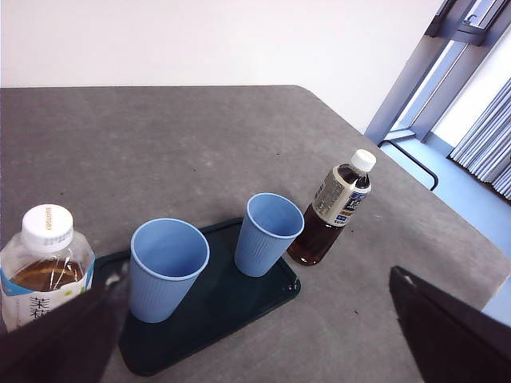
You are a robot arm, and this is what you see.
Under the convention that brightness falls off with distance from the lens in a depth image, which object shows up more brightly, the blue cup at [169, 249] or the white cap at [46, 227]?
the white cap

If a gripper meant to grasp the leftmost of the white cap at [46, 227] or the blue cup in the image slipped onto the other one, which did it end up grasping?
the blue cup

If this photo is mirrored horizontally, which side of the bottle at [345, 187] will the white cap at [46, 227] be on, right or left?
right

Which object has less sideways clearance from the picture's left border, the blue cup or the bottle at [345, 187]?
the blue cup

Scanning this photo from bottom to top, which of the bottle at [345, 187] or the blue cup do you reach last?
the bottle

